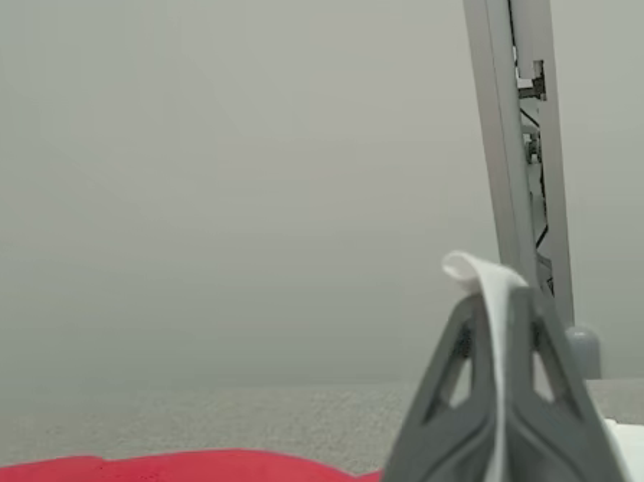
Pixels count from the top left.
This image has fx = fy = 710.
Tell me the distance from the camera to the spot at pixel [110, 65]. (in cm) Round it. Roughly 69 cm
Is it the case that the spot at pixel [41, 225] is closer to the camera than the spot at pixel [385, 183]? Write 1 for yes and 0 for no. 0
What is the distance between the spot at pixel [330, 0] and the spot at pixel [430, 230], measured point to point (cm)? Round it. Roughly 22 cm
